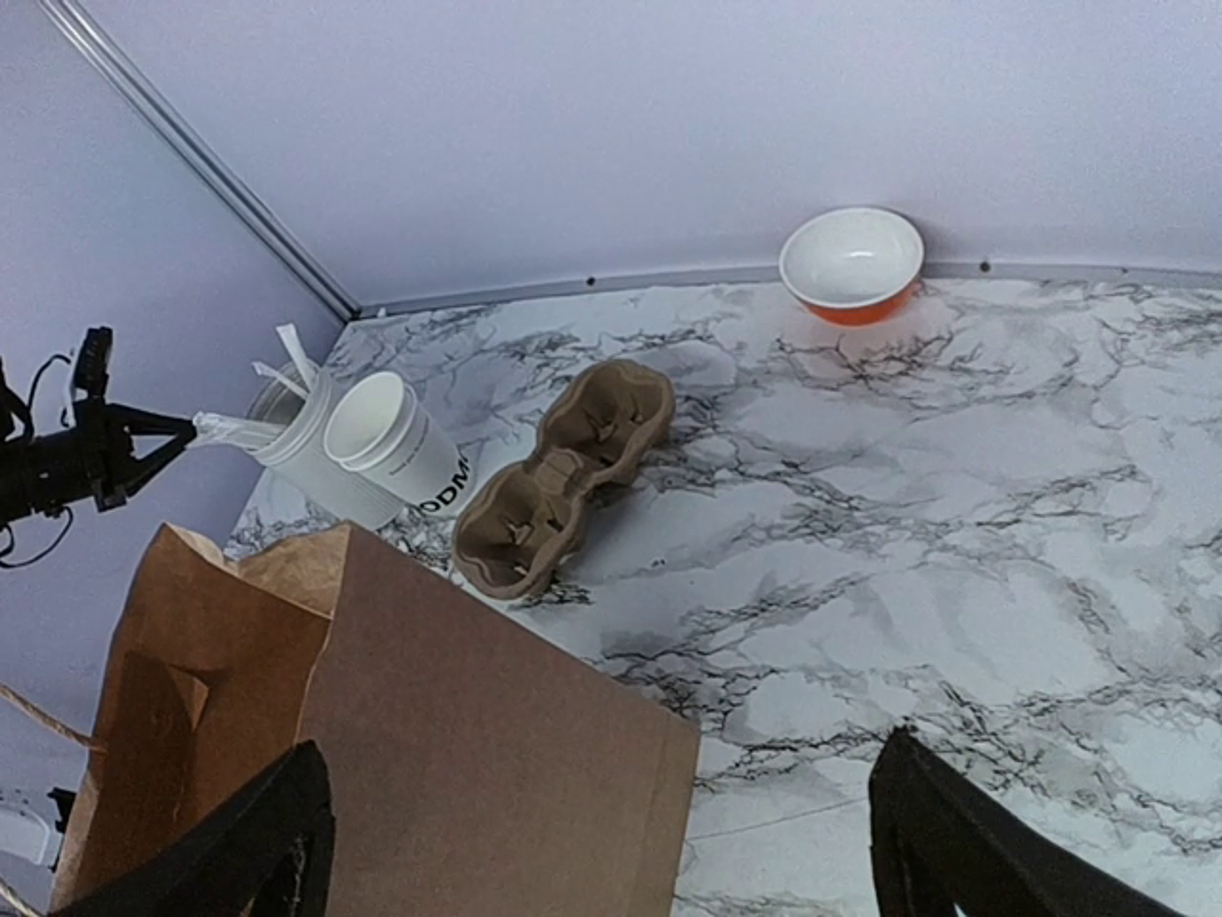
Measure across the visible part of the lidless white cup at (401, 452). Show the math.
Actual span ~ 7.1 cm
Opposite edges: (373, 481), (433, 421)
Span in pixels = sqrt((433 - 373)**2 + (481 - 421)**2) = 85 px
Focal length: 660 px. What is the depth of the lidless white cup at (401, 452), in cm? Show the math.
Depth = focal length * actual span / span in pixels = 660 * 7.1 / 85 = 55.1 cm
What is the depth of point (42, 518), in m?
0.58
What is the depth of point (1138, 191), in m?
0.36
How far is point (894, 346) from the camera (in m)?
0.48
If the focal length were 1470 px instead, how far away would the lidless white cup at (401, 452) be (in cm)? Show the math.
Depth = focal length * actual span / span in pixels = 1470 * 7.1 / 85 = 122.8 cm
